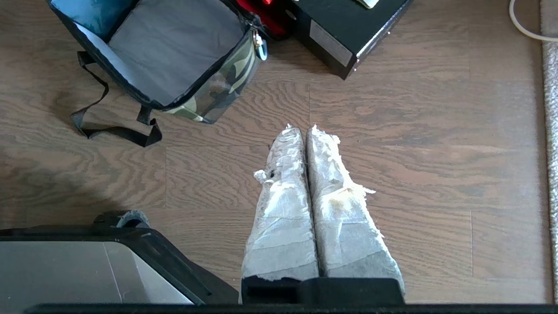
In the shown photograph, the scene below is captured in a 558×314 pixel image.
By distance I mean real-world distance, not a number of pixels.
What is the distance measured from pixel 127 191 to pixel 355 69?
0.515 m

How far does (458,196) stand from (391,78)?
26.4cm

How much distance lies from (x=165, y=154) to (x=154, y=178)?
0.053 metres

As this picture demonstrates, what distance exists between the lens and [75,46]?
62.3 cm

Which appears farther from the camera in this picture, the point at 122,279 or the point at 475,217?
the point at 475,217

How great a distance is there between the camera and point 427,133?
57.1 centimetres

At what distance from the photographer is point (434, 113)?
57.2cm

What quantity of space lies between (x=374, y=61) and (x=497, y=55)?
236 mm

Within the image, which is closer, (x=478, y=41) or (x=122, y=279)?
(x=122, y=279)

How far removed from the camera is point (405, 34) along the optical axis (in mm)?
582

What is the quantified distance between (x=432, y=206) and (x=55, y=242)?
0.606 metres

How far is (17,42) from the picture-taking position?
0.633 metres

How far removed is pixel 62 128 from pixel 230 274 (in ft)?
1.549

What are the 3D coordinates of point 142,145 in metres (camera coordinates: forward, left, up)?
(0.591, 0.276, 0.022)

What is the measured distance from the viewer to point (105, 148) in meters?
0.612

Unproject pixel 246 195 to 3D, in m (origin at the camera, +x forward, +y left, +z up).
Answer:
(0.589, 0.066, -0.078)

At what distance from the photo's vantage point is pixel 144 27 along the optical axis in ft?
2.001

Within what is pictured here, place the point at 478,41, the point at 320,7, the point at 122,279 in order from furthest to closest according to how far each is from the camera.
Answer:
the point at 478,41 → the point at 320,7 → the point at 122,279

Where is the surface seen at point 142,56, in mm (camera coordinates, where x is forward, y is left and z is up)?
(609, 286, 209)

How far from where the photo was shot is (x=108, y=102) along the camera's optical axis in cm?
61.6

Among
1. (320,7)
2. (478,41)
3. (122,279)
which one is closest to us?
(122,279)

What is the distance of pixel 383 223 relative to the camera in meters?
0.570
